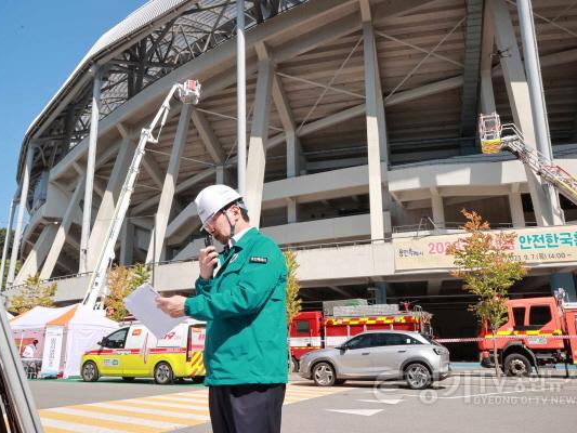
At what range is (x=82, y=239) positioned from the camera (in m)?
37.5

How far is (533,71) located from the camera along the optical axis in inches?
919

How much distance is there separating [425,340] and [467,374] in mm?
6426

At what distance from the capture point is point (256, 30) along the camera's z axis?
104 ft

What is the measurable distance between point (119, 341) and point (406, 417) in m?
11.3

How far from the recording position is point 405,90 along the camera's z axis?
118ft

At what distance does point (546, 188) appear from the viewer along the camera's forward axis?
2395 cm

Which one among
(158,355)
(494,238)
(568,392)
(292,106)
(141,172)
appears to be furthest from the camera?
(141,172)

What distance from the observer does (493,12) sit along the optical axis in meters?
27.2

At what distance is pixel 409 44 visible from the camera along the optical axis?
98.5 feet

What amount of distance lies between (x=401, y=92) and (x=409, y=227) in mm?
10054

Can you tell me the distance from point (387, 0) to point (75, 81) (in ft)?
85.3

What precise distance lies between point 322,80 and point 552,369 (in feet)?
79.4

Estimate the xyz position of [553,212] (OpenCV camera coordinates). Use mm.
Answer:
(12611, -181, 23229)

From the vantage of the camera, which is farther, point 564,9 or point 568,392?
point 564,9

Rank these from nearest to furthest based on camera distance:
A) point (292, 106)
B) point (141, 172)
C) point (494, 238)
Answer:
point (494, 238) → point (292, 106) → point (141, 172)

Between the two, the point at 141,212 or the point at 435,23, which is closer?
the point at 435,23

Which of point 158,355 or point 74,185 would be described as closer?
point 158,355

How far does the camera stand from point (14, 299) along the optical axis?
119 ft

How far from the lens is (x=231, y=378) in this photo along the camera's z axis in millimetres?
2286

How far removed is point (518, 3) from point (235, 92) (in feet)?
65.3

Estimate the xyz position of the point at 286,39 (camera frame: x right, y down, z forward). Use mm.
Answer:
(-148, -11717, 31941)

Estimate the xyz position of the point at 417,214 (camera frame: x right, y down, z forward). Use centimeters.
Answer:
(913, -12, 3442)
